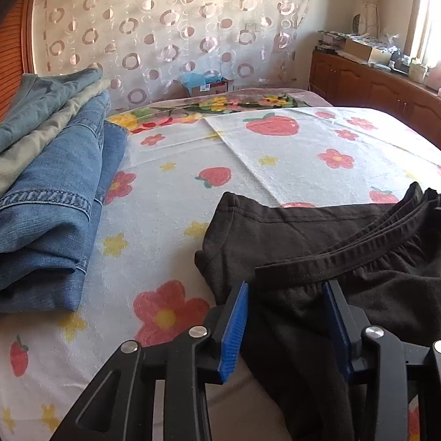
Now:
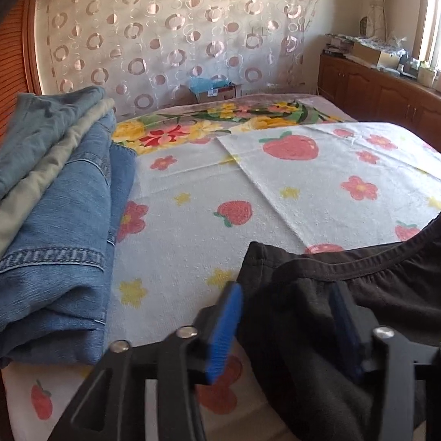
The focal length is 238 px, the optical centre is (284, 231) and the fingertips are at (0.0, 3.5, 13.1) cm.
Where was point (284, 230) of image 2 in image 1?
[259, 190]
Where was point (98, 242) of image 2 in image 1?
[86, 191]
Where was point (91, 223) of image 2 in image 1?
[82, 174]
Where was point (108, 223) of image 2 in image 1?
[97, 181]
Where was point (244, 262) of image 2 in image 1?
[217, 209]
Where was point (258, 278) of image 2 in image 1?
[229, 223]
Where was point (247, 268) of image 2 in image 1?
[219, 214]
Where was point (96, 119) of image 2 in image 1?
[94, 95]
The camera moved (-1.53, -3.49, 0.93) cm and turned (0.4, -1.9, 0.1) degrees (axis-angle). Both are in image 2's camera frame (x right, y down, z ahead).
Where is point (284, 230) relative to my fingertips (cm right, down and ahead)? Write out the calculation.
Match in image 1: (259, 190)
Lens distortion: small
With the camera's turn undone = (259, 190) rotated by (-0.4, 1.9, -0.1) degrees = (267, 192)
Parallax in y = 192 − 230 = -38 px
Pixels from centre = 192 − 231 = -39 px
Depth = (focal length × move down − pixels from centre × move ahead) ÷ parallax = (238 × (-3.49) − (-39) × 0.93) ÷ (-38) = (-830.62 − (-36.27)) ÷ (-38) = -794.35 ÷ (-38) = 20.9 cm
Right of the camera = (x − centre x) × depth ÷ focal length = (284 − 284) × 20.9 ÷ 238 = 0.0 cm
Down from the camera = (y − centre y) × depth ÷ focal length = (230 − 231) × 20.9 ÷ 238 = -0.1 cm
From the fingertips = (right, down, depth) − fingertips = (0.0, -0.1, 20.9) − (0.0, 3.5, 13.1) = (0.0, -3.6, 7.8) cm
Is that point where the fingertips would close? no
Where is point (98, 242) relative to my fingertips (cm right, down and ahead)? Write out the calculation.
Match in image 1: (86, 191)
Lens distortion: too large to triangulate
Depth by eye ≈ 12.2 cm
Right of the camera ≈ -12.4 cm
Down from the camera ≈ 0.7 cm
From the fingertips = (right, down, depth) − fingertips = (-12.4, 0.7, 12.2) − (0.0, 3.5, 13.1) = (-12.4, -2.8, -0.9) cm
Is that point where the fingertips would close? no
